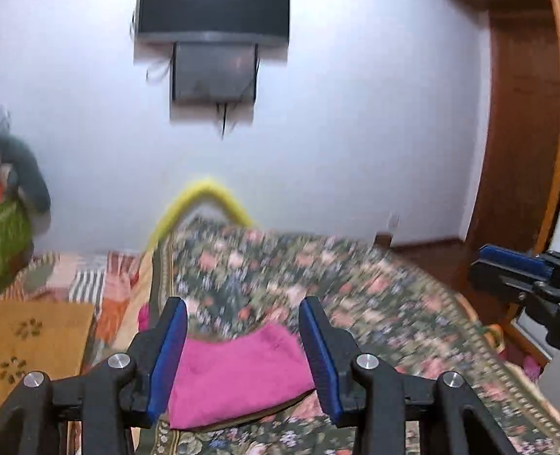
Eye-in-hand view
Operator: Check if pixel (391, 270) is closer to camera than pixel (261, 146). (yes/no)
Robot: Yes.
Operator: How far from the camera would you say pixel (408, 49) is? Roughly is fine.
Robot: ~5 ft.
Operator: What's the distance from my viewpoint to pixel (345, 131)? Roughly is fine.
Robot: ~5 ft.
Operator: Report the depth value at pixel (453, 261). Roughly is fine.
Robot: ~7 ft.
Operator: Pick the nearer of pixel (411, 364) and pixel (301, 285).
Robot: Pixel (411, 364).
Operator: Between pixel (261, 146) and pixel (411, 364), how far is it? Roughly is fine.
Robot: ~4 ft.
